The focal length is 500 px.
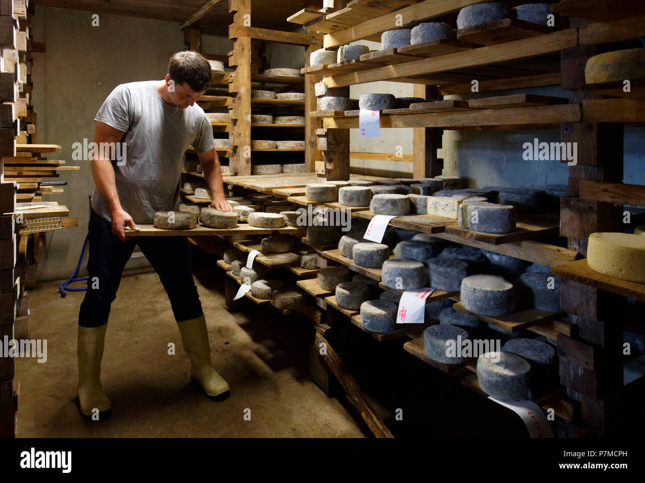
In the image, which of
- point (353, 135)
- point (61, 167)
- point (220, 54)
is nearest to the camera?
point (61, 167)

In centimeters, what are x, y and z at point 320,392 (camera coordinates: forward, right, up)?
(355, -1, -107)

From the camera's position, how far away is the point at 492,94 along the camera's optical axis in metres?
3.57

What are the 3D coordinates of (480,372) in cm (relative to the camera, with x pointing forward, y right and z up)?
(222, 70, -58)

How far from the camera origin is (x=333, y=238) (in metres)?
3.59

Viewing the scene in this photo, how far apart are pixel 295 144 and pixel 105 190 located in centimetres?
321

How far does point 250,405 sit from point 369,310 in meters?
1.16

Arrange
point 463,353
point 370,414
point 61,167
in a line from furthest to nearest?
point 61,167 → point 370,414 → point 463,353

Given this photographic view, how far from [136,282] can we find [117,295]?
522 mm

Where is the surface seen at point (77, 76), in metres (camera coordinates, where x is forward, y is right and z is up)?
(6.75, -3.31, 2.23)

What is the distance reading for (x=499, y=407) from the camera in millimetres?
3237

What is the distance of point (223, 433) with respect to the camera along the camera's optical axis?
121 inches

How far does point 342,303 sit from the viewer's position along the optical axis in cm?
318

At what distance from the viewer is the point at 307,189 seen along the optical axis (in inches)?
127

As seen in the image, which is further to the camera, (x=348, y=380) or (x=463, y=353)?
(x=348, y=380)

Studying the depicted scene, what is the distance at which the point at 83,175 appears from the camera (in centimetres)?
700

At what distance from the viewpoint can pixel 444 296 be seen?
8.43 feet

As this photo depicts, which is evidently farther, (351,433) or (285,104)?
(285,104)

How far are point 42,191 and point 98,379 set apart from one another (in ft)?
6.71

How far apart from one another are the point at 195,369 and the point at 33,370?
138cm

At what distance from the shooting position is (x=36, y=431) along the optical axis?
308 centimetres

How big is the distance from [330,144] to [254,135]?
3824 mm

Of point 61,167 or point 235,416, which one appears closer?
point 235,416
